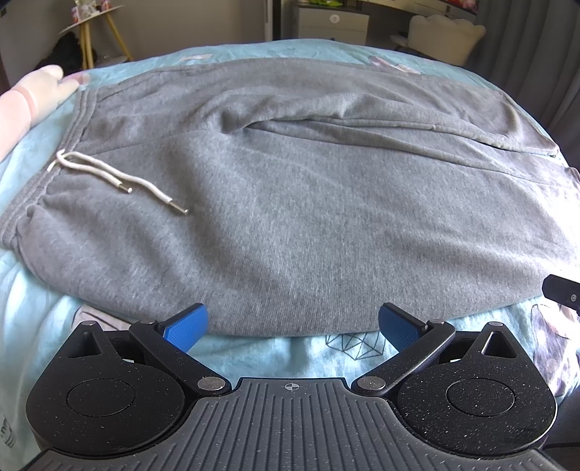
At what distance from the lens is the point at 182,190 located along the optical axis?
241 mm

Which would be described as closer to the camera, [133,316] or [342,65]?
[133,316]

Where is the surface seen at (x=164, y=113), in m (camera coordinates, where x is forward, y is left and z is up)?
(0.301, 0.166, 0.165)

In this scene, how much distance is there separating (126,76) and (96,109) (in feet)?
0.683

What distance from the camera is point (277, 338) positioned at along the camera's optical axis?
17.6 centimetres

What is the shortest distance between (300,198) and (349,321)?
0.118m

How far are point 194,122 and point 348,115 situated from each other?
0.184 meters

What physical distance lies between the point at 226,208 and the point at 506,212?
0.312 m

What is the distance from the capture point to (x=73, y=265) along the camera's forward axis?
18.7 centimetres

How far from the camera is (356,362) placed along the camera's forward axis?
0.167 m

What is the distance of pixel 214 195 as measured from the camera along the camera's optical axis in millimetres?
234

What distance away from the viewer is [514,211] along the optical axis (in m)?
0.247

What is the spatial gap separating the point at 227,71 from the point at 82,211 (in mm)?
338

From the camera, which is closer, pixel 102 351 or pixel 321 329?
pixel 102 351

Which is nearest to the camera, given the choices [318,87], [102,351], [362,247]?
[102,351]

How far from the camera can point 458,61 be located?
1.074 m

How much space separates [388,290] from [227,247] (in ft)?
0.425

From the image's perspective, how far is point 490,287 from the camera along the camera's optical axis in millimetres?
195

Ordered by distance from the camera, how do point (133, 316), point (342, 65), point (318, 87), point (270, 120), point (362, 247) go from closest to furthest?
point (133, 316) < point (362, 247) < point (270, 120) < point (318, 87) < point (342, 65)

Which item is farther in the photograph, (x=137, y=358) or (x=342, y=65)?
(x=342, y=65)

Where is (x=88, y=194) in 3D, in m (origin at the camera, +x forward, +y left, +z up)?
(0.229, 0.218, 0.048)

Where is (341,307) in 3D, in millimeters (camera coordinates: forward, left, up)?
(189, -36, -49)

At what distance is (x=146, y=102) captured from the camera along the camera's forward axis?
347 mm
